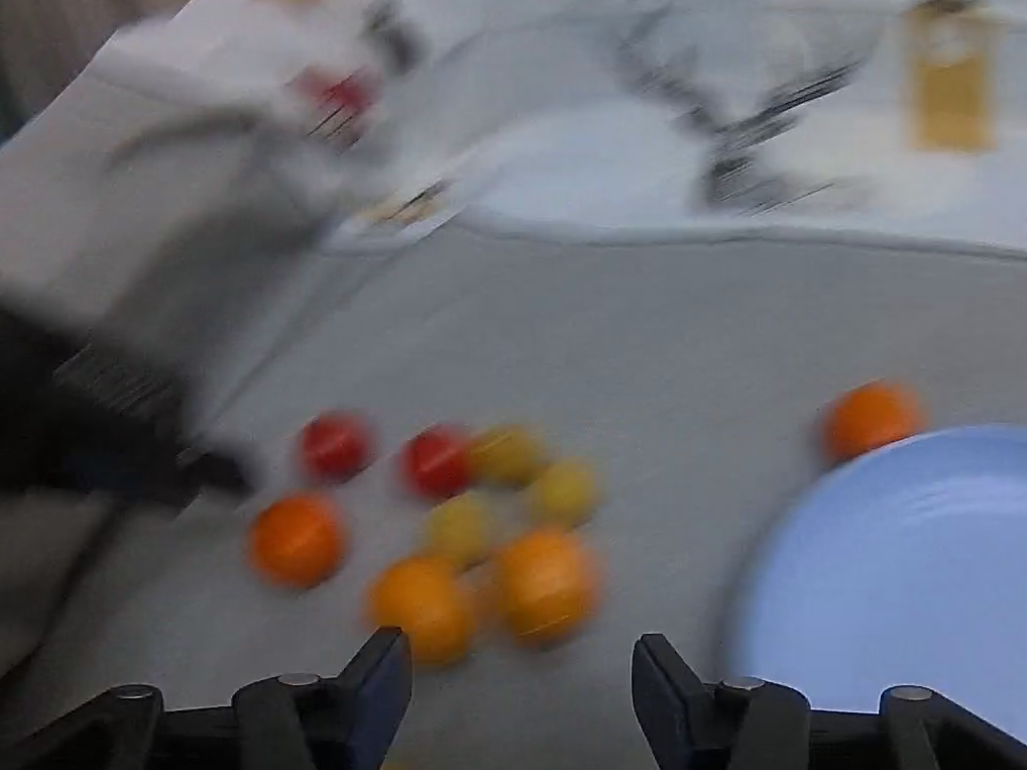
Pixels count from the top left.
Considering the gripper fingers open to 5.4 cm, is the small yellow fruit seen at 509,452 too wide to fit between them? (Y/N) N
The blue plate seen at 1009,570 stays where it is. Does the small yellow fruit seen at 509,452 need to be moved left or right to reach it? Right
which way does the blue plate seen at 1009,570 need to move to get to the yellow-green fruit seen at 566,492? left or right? Left
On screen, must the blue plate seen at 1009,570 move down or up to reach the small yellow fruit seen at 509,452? Up
